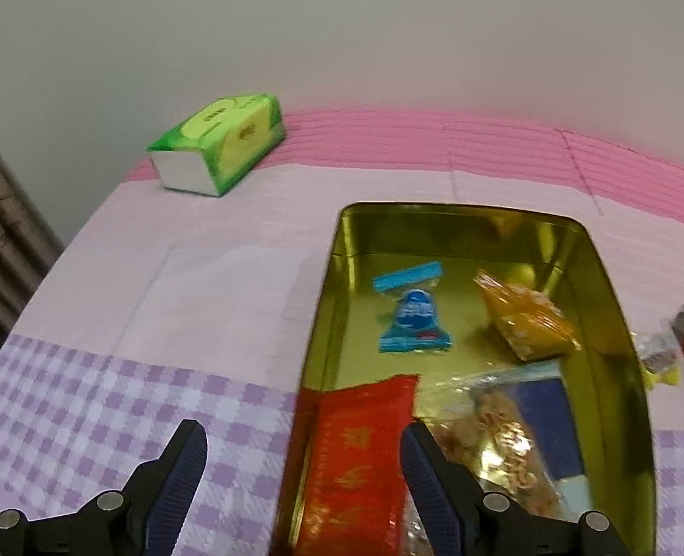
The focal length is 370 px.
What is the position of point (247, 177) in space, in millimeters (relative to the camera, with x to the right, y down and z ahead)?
(-101, -113, 391)

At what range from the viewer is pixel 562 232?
23.5 centimetres

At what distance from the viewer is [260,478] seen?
179mm

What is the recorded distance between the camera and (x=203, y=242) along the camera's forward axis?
322 millimetres

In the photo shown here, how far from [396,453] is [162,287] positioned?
23.4 centimetres

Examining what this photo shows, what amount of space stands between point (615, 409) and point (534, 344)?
67 millimetres

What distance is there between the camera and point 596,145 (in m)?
0.394

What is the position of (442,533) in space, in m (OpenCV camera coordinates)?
(0.025, 0.057, 0.069)

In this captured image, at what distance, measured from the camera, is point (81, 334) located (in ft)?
0.862

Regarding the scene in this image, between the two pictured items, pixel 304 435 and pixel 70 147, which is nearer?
pixel 304 435

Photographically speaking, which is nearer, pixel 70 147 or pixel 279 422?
pixel 279 422

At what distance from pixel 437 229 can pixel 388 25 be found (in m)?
0.304

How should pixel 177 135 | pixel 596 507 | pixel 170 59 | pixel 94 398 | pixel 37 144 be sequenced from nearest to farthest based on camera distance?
pixel 596 507
pixel 94 398
pixel 177 135
pixel 170 59
pixel 37 144

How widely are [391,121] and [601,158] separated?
279 mm

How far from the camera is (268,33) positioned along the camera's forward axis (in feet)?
1.346

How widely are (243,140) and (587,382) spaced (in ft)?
1.251

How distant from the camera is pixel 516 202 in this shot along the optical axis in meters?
0.321

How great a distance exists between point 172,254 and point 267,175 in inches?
5.37

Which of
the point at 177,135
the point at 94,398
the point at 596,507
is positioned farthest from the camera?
the point at 177,135

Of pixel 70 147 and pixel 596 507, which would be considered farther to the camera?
pixel 70 147

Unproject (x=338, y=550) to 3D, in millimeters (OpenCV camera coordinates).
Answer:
(1, 116, 129)

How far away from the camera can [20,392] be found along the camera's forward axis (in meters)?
0.226

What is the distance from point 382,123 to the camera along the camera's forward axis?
0.444 m
